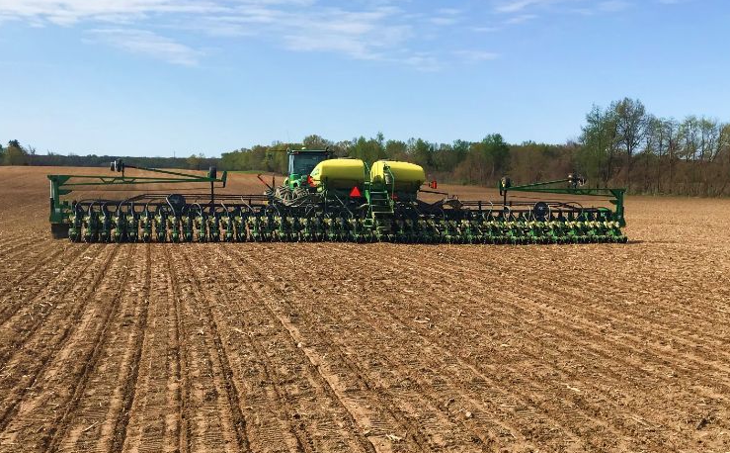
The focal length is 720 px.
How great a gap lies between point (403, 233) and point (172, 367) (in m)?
11.1

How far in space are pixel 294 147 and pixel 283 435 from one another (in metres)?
16.4

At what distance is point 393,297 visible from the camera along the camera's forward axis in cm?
964

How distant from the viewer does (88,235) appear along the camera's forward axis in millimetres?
15770

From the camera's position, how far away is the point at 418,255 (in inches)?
561

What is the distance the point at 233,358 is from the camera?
6427 millimetres

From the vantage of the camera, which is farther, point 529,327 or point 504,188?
point 504,188

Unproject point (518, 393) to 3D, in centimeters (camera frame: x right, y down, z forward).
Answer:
(120, 130, 562)

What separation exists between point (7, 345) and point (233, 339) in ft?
6.89

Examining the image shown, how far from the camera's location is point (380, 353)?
673 centimetres

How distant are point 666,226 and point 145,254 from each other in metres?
18.1

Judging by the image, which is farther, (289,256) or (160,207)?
(160,207)

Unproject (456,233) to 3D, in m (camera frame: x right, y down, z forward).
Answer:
(2.17, 0.17, 16.98)

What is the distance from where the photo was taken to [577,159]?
6137cm

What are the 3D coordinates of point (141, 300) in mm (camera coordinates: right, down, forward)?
(-2826, 932, 9107)

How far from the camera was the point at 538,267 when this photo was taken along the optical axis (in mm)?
12782

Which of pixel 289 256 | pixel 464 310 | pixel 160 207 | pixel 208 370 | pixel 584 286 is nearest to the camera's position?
pixel 208 370

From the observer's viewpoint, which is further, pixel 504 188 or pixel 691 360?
pixel 504 188

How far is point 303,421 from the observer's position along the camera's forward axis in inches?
193

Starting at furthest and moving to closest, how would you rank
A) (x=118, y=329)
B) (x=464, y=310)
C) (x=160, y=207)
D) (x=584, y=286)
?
1. (x=160, y=207)
2. (x=584, y=286)
3. (x=464, y=310)
4. (x=118, y=329)

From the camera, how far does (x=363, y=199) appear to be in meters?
17.7

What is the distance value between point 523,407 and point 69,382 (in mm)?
3523

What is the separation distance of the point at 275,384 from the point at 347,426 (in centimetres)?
107
